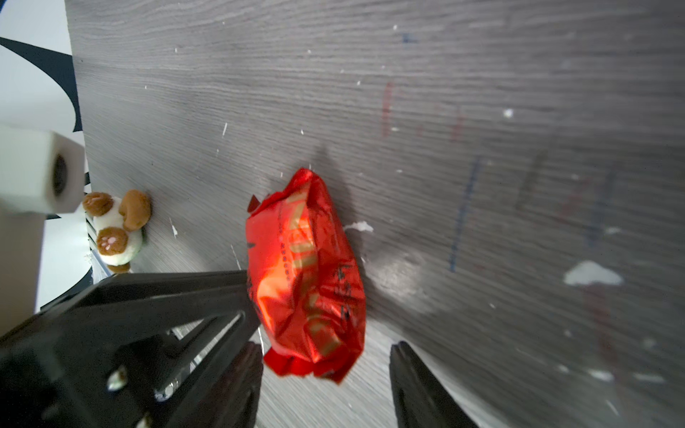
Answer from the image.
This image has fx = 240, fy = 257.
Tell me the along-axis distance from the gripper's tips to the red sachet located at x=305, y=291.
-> 0.010 meters
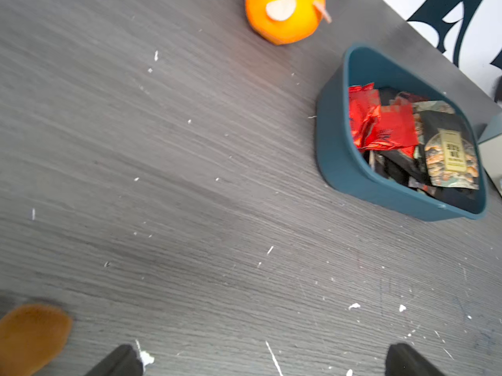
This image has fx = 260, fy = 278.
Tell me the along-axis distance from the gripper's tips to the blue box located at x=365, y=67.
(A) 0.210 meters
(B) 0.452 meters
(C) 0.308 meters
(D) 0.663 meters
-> C
